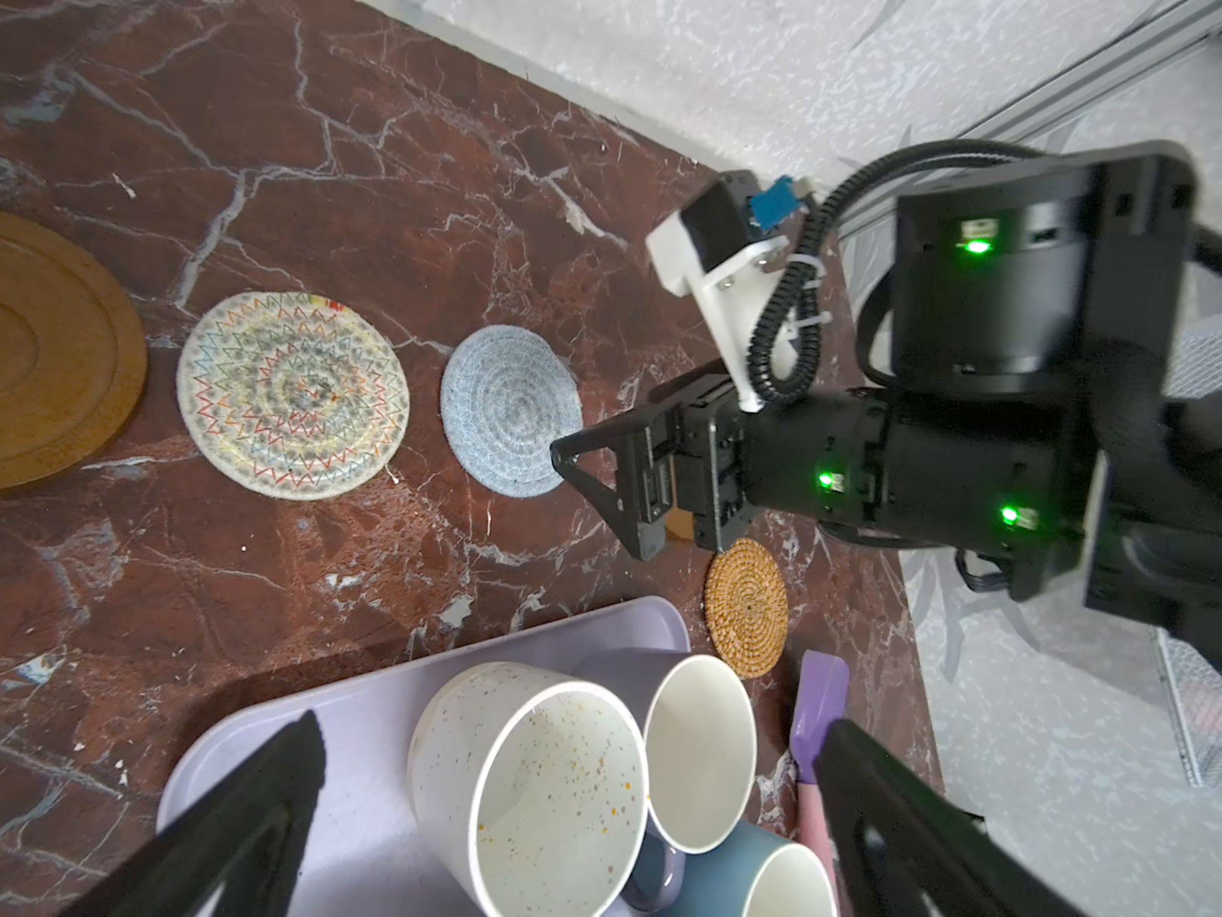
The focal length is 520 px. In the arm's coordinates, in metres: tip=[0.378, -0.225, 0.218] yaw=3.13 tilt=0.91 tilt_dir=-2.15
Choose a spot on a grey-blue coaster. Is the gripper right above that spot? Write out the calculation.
Grey-blue coaster: at (507, 390)
Going straight down, the gripper lands at: (327, 662)
Error right in the picture: about 0.090 m
Error up in the picture: about 0.153 m
Picture right, in the arm's axes = (cos(yaw), sin(yaw)) = (cos(3.13), sin(3.13)) = (-1.000, 0.012)
Picture up, in the arm's axes = (-sin(yaw), cos(yaw)) = (-0.012, -1.000)
Move = error right * picture right + error up * picture up = 0.090 * (-1.000, 0.012) + 0.153 * (-0.012, -1.000) = (-0.092, -0.152) m
Goal = tip + move = (0.378, -0.225) + (-0.092, -0.152) = (0.286, -0.377) m
Length of the move = sqrt((-0.092)^2 + (-0.152)^2) = 0.178 m
Lined up (within 0.02 m)? 0.178 >= 0.02, so no
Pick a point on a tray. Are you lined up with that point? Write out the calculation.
Tray: at (370, 870)
Going straight down, the gripper lands at: (327, 662)
Error right in the picture: about 0.029 m
Error up in the picture: about -0.090 m
Picture right, in the arm's axes = (cos(yaw), sin(yaw)) = (cos(3.13), sin(3.13)) = (-1.000, 0.012)
Picture up, in the arm's axes = (-sin(yaw), cos(yaw)) = (-0.012, -1.000)
Move = error right * picture right + error up * picture up = 0.029 * (-1.000, 0.012) + (-0.090) * (-0.012, -1.000) = (-0.028, 0.090) m
Goal = tip + move = (0.378, -0.225) + (-0.028, 0.090) = (0.350, -0.135) m
Length of the move = sqrt((-0.028)^2 + 0.090^2) = 0.094 m
Lined up (within 0.02 m)? 0.094 >= 0.02, so no
